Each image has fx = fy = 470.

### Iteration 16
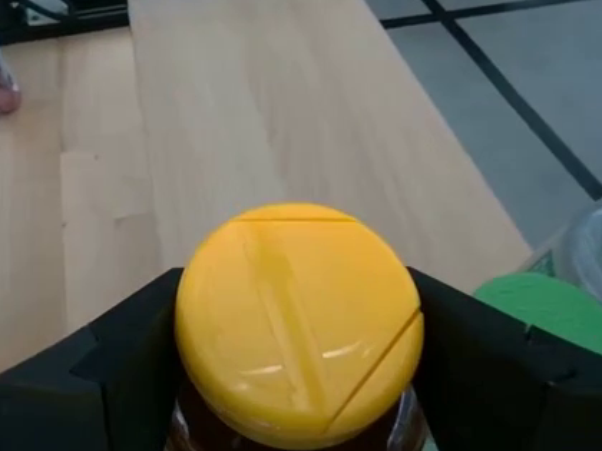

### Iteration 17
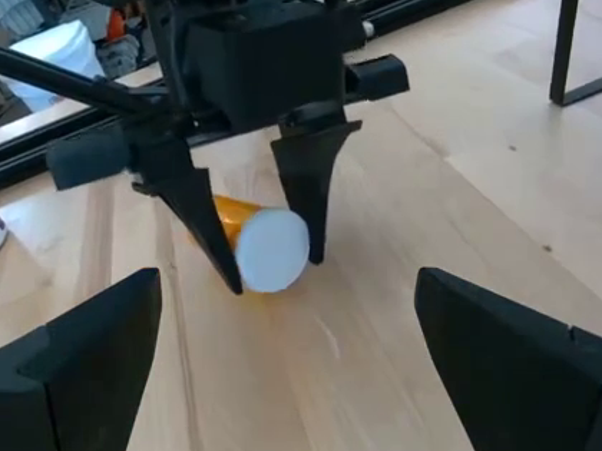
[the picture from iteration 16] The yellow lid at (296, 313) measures 4 cm across.
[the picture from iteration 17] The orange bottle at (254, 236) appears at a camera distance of 24 cm.
